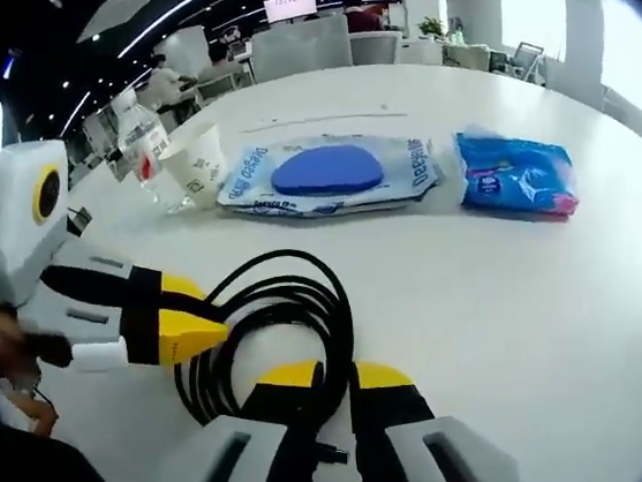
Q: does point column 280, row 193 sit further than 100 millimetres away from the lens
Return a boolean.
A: true
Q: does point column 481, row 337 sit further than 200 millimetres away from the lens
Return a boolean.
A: false
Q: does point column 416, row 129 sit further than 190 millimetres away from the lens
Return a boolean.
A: true
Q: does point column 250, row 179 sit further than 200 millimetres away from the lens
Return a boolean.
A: true
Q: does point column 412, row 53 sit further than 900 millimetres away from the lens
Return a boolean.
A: true
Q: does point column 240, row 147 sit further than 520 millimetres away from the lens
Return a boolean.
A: false
